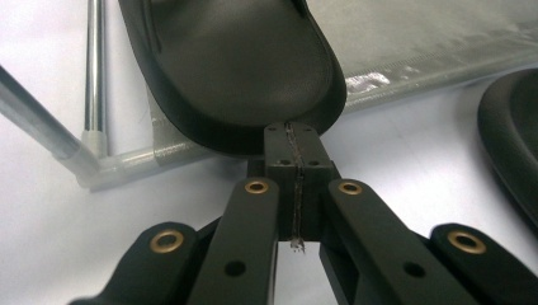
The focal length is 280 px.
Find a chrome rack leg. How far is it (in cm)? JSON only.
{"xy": [95, 76], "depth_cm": 16.4}
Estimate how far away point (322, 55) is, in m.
0.130
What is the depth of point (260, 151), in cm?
10.0
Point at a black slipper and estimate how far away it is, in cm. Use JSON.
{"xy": [235, 62], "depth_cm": 12.9}
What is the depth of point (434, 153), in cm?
14.3
